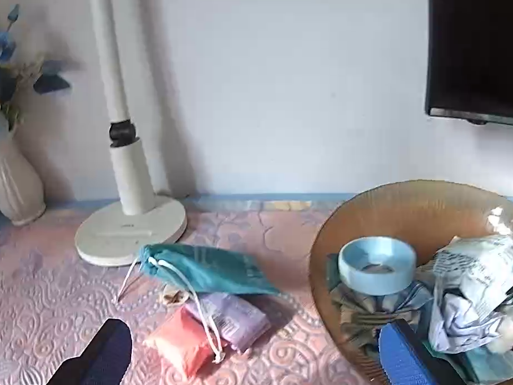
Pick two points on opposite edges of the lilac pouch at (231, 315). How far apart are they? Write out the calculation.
Real size ~ 3.8 cm
Opposite edges: (217, 329), (247, 301)
Size in the image = sqrt((247 - 217)**2 + (329 - 301)**2) = 41 px
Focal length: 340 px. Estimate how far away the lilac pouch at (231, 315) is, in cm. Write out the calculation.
Depth = focal length * real size / size in the image = 340 * 3.8 / 41 = 31.5 cm
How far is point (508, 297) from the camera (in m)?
0.223
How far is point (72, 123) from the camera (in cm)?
48.0
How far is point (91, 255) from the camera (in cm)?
39.2
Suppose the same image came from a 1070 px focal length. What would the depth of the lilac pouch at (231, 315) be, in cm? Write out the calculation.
Depth = focal length * real size / size in the image = 1070 * 3.8 / 41 = 99.2 cm
